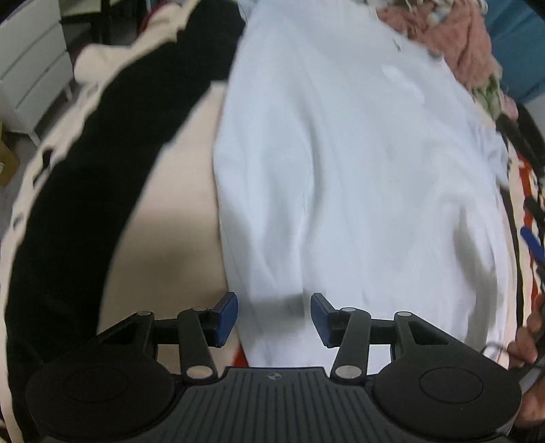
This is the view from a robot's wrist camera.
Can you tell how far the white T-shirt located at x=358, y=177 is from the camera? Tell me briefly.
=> 24.0 cm from the camera.
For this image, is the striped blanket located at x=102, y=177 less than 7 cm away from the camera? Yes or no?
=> no
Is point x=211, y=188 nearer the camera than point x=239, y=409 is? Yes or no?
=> no
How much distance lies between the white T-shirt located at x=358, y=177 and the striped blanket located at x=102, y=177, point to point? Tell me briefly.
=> Around 22.7 cm.
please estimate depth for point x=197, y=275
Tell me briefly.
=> It's roughly 17.7 cm from the lens.
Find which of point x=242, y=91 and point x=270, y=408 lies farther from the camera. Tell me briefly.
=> Point x=242, y=91 is more distant.
